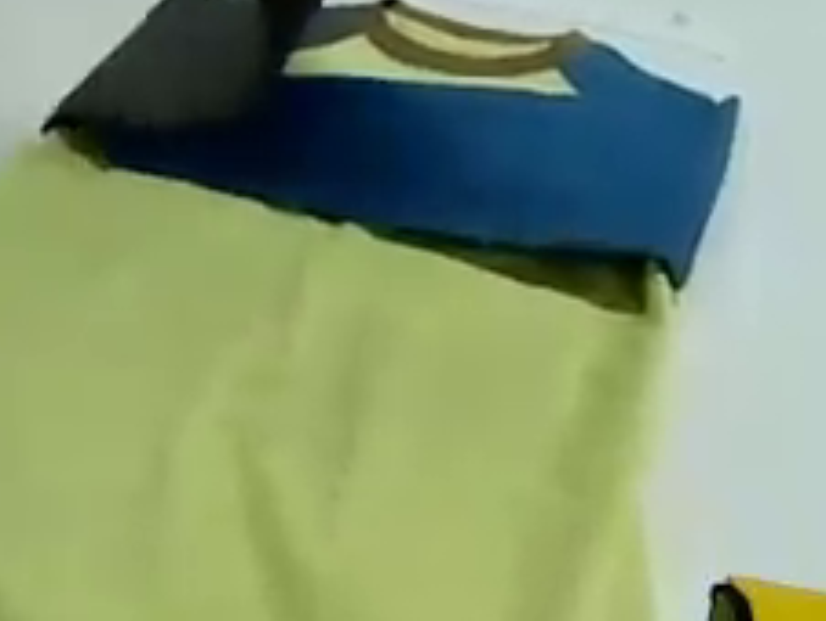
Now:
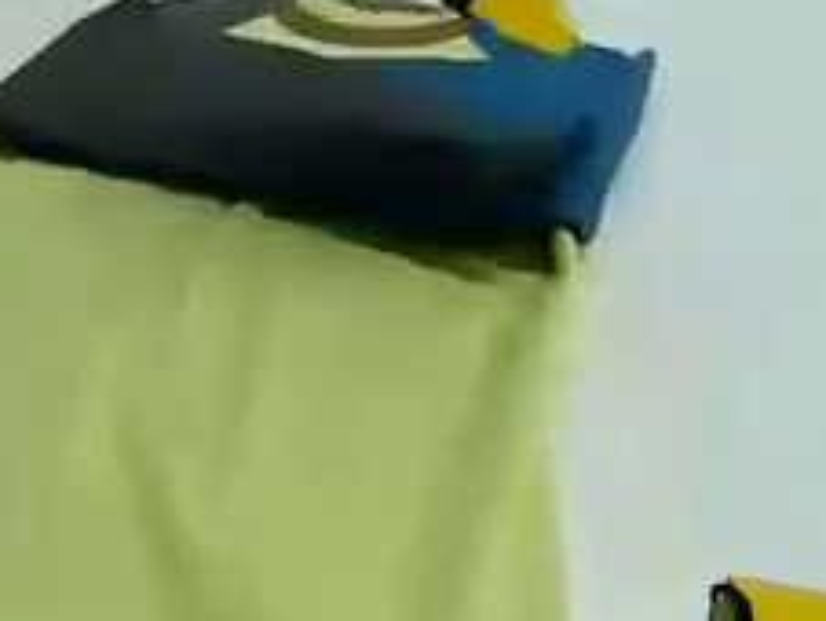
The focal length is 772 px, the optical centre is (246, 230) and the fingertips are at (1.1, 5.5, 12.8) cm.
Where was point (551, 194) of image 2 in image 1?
[645, 235]
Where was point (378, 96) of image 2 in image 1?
[474, 125]
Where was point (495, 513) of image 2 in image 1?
[593, 547]
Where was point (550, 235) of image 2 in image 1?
[643, 276]
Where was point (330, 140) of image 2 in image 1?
[428, 166]
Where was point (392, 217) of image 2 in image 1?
[492, 248]
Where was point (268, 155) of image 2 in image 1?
[367, 176]
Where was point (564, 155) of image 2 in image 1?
[657, 196]
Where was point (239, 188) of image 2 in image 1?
[339, 209]
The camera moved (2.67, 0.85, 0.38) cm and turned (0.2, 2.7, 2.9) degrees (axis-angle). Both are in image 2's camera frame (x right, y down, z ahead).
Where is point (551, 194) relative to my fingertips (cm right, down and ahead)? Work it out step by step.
Same point in image 1: (645, 235)
Lens distortion: too large to triangulate
Estimated depth: about 26.8 cm
Right of the camera: about 11.2 cm
Down from the camera: about -1.3 cm
From the fingertips = (right, down, depth) - fingertips = (11.2, -1.3, 26.8) - (1.1, 5.5, 12.8) = (10.1, -6.8, 14.0) cm
Between the fingers? no
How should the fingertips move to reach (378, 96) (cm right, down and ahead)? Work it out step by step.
Same point in image 1: (474, 125)
Lens distortion: too large to triangulate
Estimated depth: about 36.1 cm
Right of the camera: about 6.3 cm
Down from the camera: about -6.4 cm
From the fingertips = (right, down, depth) - fingertips = (6.3, -6.4, 36.1) - (1.1, 5.5, 12.8) = (5.2, -11.9, 23.3) cm
Between the fingers? no
